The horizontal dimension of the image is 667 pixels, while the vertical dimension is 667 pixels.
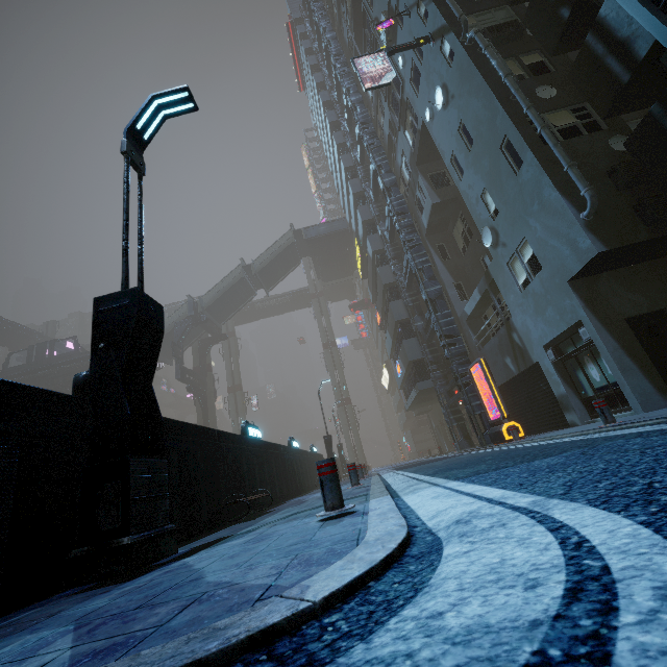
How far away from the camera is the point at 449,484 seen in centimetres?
408

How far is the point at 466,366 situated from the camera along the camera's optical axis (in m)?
15.8

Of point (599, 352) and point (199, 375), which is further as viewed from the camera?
point (199, 375)

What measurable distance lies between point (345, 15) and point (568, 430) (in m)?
34.2

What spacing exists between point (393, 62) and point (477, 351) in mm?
17335

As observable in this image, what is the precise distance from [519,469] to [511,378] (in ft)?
42.6

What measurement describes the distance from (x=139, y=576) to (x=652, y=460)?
13.8 feet

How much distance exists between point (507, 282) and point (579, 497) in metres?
13.2

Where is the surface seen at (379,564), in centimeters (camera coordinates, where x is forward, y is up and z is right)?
(148, -102, 21)

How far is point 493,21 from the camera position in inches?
504

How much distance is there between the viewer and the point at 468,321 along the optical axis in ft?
61.3

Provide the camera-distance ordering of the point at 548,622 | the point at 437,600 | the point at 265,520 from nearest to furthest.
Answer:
1. the point at 548,622
2. the point at 437,600
3. the point at 265,520

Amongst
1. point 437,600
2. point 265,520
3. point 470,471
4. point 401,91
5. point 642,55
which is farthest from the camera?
point 401,91

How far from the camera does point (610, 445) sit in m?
3.88

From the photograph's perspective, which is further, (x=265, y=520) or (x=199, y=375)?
(x=199, y=375)

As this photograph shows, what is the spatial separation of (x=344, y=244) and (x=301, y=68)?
2430 centimetres

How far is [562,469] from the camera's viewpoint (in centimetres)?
298

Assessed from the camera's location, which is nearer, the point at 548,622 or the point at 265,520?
the point at 548,622

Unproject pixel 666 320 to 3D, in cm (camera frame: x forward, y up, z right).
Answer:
(941, 37, 940)

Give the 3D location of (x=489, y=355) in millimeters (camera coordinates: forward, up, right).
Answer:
(16750, -1125, 7825)

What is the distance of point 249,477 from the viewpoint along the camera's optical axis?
28.3 feet

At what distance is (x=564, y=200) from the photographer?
9352 millimetres

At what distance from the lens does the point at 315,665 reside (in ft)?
2.86
